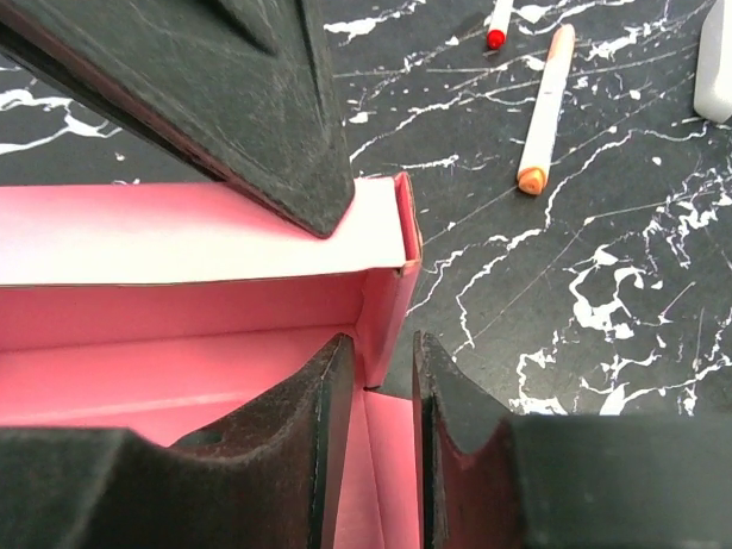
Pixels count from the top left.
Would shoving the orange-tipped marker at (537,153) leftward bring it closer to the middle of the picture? yes
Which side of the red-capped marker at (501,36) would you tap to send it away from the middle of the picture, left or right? left
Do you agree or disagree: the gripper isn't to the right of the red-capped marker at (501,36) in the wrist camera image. agree
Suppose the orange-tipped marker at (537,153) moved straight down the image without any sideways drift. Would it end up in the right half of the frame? yes
